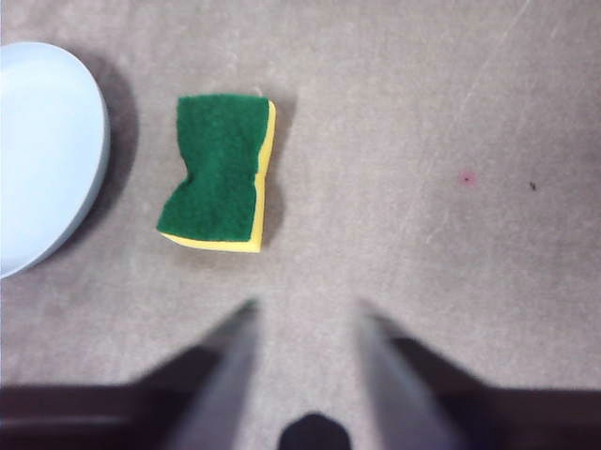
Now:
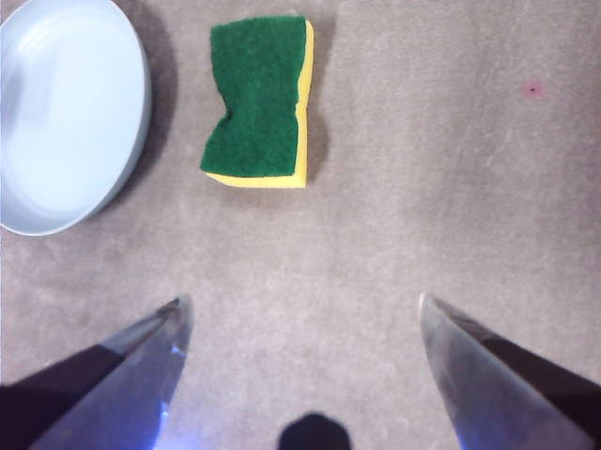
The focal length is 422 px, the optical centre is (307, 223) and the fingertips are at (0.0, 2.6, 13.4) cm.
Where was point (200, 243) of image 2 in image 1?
[148, 302]
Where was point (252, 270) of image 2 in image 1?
[200, 332]
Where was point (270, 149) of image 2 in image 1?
[228, 215]
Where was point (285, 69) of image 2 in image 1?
[247, 143]
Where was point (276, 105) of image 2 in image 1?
[237, 174]
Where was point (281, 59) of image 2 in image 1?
[244, 133]
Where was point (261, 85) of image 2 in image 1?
[223, 155]
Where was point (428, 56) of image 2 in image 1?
[377, 142]
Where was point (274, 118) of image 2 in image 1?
[233, 186]
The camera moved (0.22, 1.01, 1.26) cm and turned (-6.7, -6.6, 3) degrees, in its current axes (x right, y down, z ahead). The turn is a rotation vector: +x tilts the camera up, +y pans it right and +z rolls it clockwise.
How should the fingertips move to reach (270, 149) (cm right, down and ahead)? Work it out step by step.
In image 1: (228, 215)
Lens distortion: small
Corrected for the turn = (228, 215) rotated by (6.7, 6.6, -3) degrees = (275, 169)
Parallax in y = 169 − 149 = 20 px
Pixels from centre = 169 − 223 = -54 px
Depth = (focal length × move down − pixels from centre × move ahead) / parallax = (422 × 1.01 − (-54) × 1.26) / 20 = (426.22 − (-68.04)) / 20 = 494.26 / 20 = 24.7 cm
Right of the camera = (x − centre x) × depth / focal length = (270 − 307) × 24.7 / 422 = -2.2 cm
Down from the camera = (y − centre y) × depth / focal length = (149 − 223) × 24.7 / 422 = -4.3 cm
From the fingertips = (right, down, depth) − fingertips = (-2.2, -4.3, 24.7) − (0.0, 2.6, 13.4) = (-2.2, -6.9, 11.3) cm
Between the fingers? no
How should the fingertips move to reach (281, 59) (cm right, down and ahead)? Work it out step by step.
In image 1: (244, 133)
Lens distortion: small
Corrected for the turn = (244, 133) rotated by (6.7, 6.6, -3) degrees = (286, 83)
Parallax in y = 83 − 59 = 24 px
Pixels from centre = 83 − 223 = -140 px
Depth = (focal length × move down − pixels from centre × move ahead) / parallax = (422 × 1.01 − (-140) × 1.26) / 24 = (426.22 − (-176.4)) / 24 = 602.62 / 24 = 25.1 cm
Right of the camera = (x − centre x) × depth / focal length = (281 − 307) × 25.1 / 422 = -1.5 cm
Down from the camera = (y − centre y) × depth / focal length = (59 − 223) × 25.1 / 422 = -9.8 cm
From the fingertips = (right, down, depth) − fingertips = (-1.5, -9.8, 25.1) − (0.0, 2.6, 13.4) = (-1.5, -12.4, 11.7) cm
Between the fingers? no
